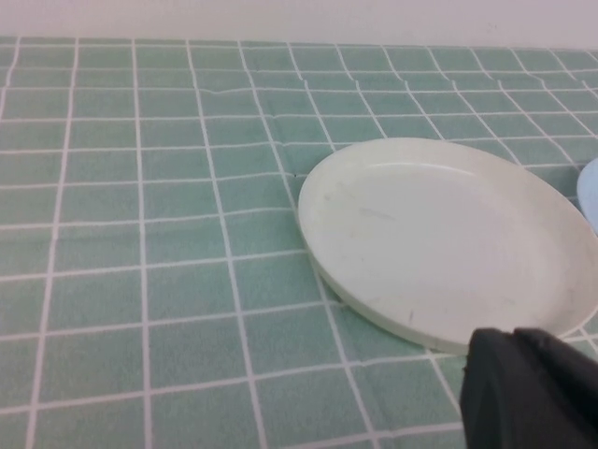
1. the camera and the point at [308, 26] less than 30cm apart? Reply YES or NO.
NO.
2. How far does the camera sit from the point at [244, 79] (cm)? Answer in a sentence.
The point at [244, 79] has a depth from the camera of 52.7cm.
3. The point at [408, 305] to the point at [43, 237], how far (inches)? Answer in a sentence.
The point at [43, 237] lies at a distance from the point at [408, 305] of about 8.7in.
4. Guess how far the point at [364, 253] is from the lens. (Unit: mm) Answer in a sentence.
The depth of the point at [364, 253] is 363mm.
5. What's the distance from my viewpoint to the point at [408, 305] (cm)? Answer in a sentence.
The distance between the lens and the point at [408, 305] is 33.1cm.
